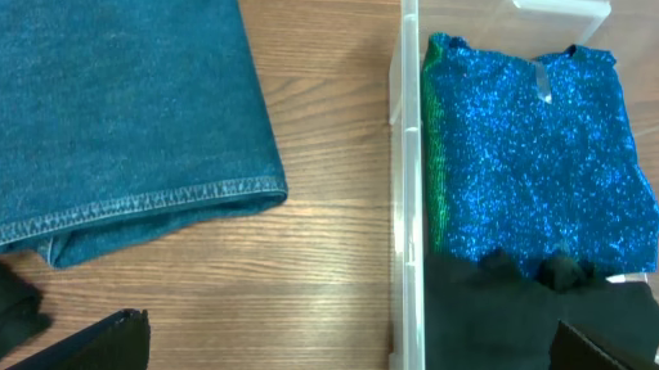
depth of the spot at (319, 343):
0.343 m.
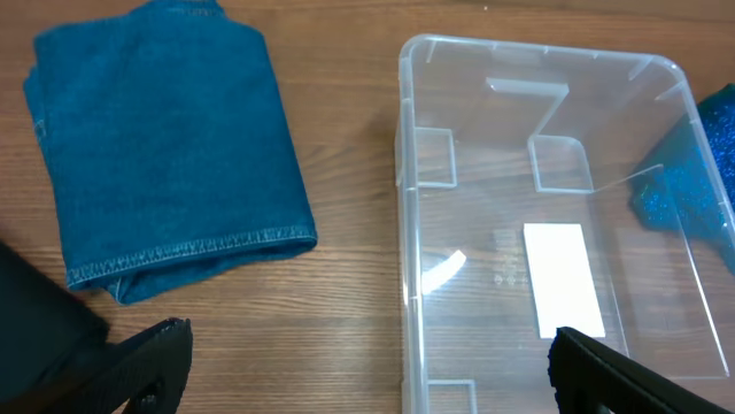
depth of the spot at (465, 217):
0.426 m.
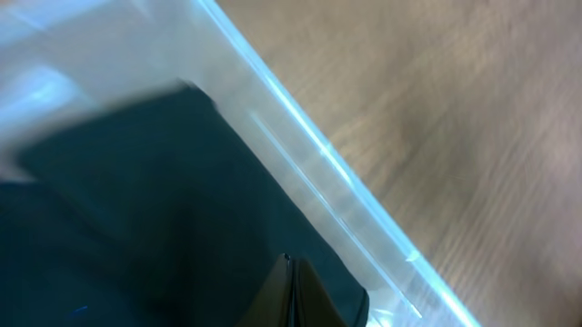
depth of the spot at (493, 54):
0.436 m.
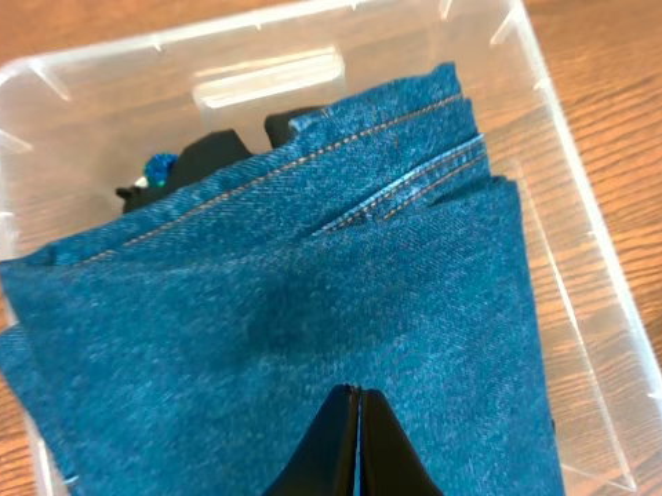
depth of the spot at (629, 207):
0.353 m.
